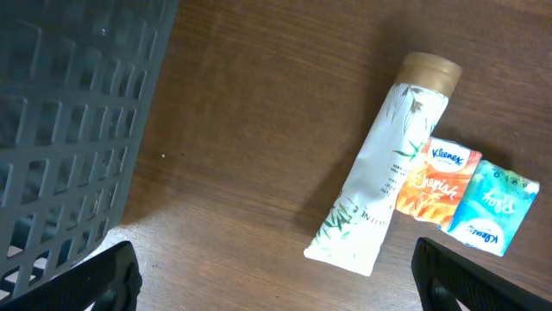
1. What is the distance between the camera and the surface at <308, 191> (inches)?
11.6
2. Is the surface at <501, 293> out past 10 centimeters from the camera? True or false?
False
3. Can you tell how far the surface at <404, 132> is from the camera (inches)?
9.5
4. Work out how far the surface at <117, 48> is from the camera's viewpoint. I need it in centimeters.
20.8
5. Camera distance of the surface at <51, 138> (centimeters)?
17.1
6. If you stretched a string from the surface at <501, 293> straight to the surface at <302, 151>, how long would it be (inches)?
9.1
